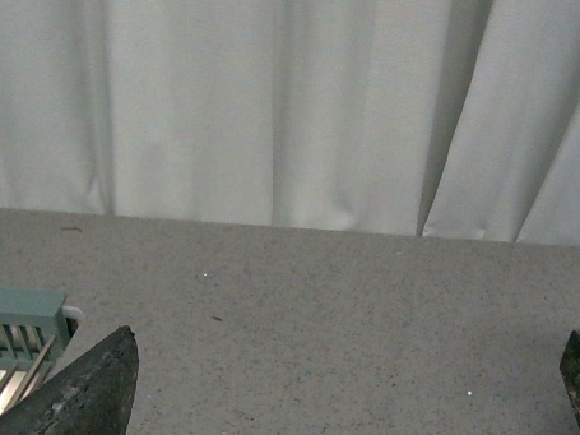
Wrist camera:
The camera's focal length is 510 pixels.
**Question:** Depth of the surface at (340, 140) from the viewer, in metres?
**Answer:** Maybe 0.602 metres.

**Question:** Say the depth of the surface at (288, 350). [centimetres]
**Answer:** 47.2 centimetres from the camera.

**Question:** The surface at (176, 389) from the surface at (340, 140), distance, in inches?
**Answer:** Estimated: 13.1 inches.

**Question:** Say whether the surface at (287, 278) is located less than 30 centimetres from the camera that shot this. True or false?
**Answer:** False

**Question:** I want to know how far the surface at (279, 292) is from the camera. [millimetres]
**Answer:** The camera is 543 millimetres from the surface at (279, 292).

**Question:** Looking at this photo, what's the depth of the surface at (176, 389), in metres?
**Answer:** Its depth is about 0.424 metres.

